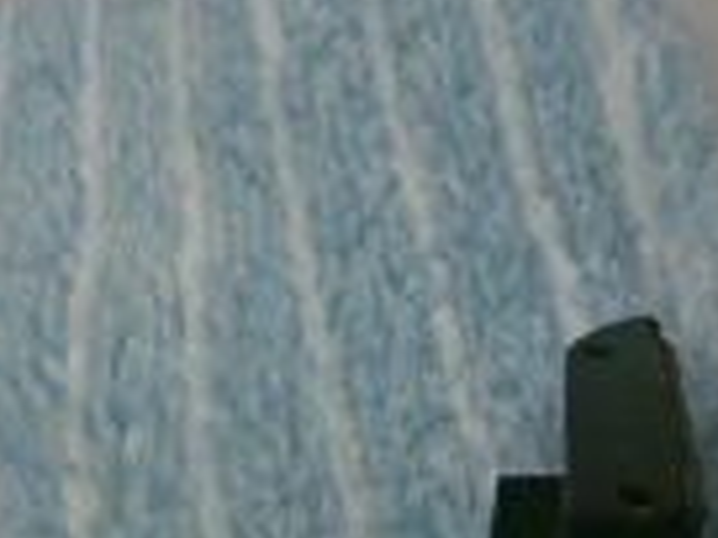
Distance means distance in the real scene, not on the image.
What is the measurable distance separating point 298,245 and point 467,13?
0.111ft

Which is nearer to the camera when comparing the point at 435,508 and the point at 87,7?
the point at 435,508

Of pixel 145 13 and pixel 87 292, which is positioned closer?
pixel 87 292

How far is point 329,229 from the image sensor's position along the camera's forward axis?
0.130 meters

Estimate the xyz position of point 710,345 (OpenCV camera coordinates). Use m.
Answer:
(0.031, 0.007, 0.097)

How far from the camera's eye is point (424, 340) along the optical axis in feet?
0.378

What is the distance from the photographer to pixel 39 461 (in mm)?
129

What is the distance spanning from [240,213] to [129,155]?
0.022 m

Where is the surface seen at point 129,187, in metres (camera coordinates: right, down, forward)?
(-0.027, -0.010, 0.149)

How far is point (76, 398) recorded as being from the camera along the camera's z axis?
132 mm

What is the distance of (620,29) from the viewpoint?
0.408 feet

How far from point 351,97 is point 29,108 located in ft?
0.167

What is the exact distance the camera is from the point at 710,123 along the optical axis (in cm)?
11.5

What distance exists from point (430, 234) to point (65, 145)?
58 millimetres

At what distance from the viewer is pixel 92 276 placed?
143mm

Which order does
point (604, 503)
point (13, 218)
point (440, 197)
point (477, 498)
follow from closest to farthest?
point (604, 503) < point (477, 498) < point (440, 197) < point (13, 218)

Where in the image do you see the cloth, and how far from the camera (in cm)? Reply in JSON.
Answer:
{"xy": [134, 361], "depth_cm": 13.1}

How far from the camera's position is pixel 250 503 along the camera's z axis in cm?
11.2
